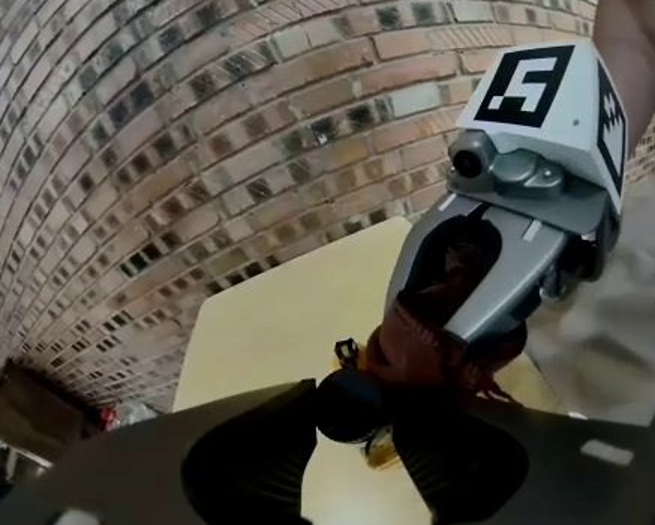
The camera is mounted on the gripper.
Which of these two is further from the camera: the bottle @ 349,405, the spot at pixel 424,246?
The spot at pixel 424,246, it's more distant.
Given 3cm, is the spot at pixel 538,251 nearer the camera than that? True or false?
false
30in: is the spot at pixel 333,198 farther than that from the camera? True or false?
false
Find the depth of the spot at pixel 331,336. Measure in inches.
That's 14.3in.
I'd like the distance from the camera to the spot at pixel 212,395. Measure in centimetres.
35.9cm, roughly.
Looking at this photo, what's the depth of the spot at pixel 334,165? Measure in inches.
Approximately 18.9in.
